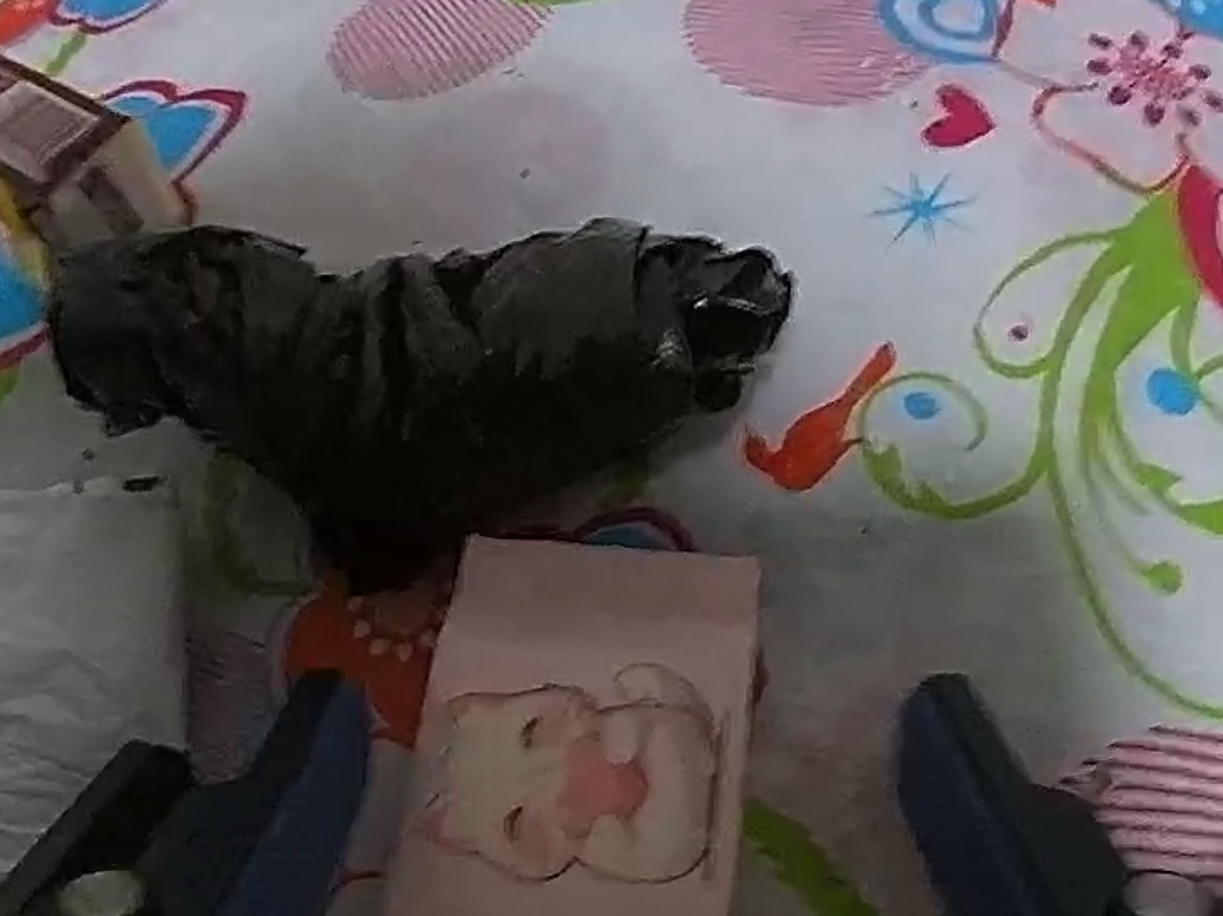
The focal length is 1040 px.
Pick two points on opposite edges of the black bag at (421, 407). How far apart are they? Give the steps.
True size ≈ 4.3 cm
Opposite edges: (420, 257), (424, 570)
Size in the image = √((424 − 420)² + (570 − 257)²) = 313 px
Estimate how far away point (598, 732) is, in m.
0.117
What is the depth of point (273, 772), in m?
0.094
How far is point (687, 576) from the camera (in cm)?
12.8
